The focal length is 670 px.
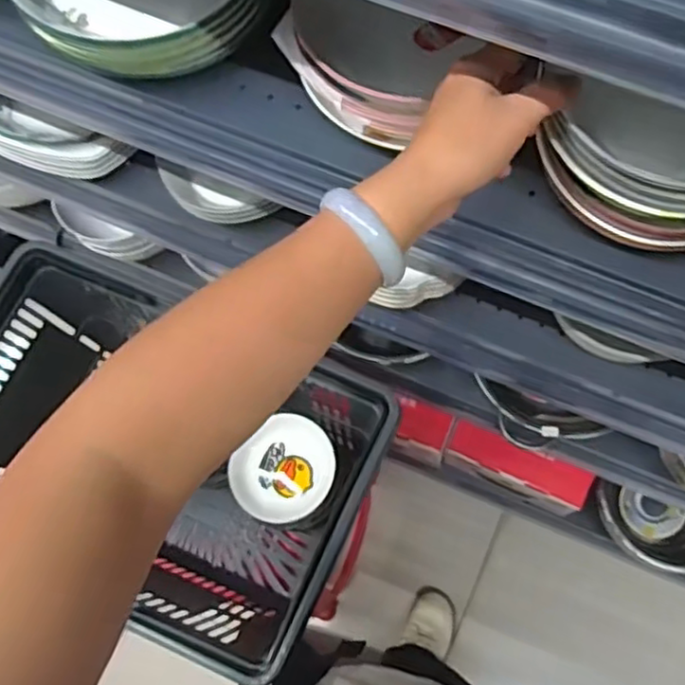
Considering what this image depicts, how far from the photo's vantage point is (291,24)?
0.49 m

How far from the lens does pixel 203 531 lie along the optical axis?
2.983 ft

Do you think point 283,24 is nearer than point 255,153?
Yes

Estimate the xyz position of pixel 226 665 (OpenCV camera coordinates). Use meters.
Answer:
(-0.113, 0.322, 0.662)

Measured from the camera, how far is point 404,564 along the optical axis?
1.31m

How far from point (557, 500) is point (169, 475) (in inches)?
33.24

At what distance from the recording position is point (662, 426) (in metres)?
0.88

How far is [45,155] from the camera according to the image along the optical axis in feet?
2.57

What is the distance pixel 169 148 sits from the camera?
730mm

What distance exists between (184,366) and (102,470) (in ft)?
0.19

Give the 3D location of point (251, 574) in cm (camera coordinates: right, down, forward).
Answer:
(-11.8, 30.8, 88.4)

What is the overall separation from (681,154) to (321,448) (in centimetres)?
51.5

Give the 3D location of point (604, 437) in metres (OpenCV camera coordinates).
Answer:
(0.340, 0.123, 0.828)

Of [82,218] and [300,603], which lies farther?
[82,218]

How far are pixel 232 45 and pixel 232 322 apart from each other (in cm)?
29.1

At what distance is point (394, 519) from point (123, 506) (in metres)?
1.11

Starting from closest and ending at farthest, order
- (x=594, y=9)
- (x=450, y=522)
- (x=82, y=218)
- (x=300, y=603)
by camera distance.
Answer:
(x=594, y=9) → (x=300, y=603) → (x=82, y=218) → (x=450, y=522)

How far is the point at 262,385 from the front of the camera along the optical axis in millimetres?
343

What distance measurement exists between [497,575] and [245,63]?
3.343 ft

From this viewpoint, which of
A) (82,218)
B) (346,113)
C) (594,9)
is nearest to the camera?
(594,9)

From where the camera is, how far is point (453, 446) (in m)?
1.06

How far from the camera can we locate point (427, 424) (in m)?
1.07
